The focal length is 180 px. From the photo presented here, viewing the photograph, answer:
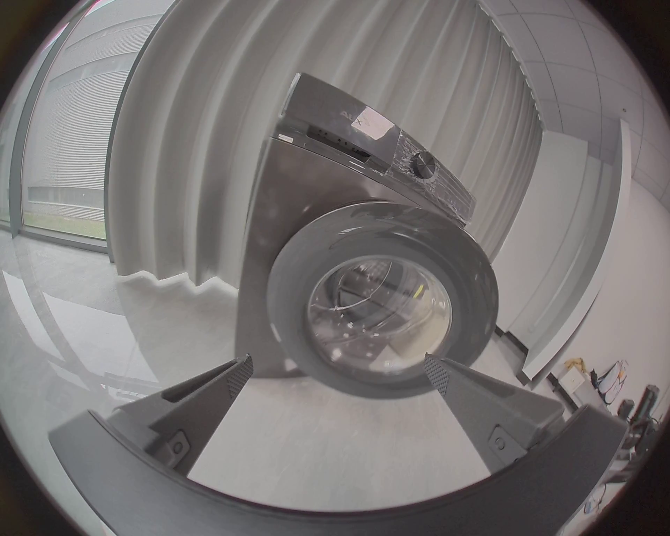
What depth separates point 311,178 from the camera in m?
0.293

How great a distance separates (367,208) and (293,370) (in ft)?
1.974

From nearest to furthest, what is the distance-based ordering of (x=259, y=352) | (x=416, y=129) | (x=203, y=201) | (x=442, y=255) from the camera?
1. (x=442, y=255)
2. (x=259, y=352)
3. (x=203, y=201)
4. (x=416, y=129)

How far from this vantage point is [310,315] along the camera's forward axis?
396mm

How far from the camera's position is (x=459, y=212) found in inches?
17.41

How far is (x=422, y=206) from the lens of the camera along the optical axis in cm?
39.7

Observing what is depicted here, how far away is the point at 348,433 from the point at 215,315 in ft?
2.426

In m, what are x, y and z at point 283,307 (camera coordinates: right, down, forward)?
(-0.108, 0.085, 0.370)

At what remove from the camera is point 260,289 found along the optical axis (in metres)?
0.374

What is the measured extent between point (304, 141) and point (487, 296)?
408 mm

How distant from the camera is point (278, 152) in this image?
252mm

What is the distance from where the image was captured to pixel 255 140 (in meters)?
0.595

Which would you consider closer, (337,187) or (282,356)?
(337,187)

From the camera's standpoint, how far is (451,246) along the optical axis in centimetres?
25.3

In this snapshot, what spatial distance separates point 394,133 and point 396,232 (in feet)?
0.659

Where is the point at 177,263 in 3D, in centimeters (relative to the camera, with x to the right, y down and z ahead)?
(-80.4, -1.9, 75.0)

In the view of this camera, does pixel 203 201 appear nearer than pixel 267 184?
No

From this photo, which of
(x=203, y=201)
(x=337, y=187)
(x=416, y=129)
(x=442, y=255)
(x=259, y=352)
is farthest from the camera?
(x=416, y=129)

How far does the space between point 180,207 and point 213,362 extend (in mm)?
669

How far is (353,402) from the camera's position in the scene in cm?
61.8

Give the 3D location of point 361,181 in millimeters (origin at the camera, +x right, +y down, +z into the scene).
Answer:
(52, -162, 321)

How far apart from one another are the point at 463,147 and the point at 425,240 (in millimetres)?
1236

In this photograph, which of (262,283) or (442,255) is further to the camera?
(262,283)
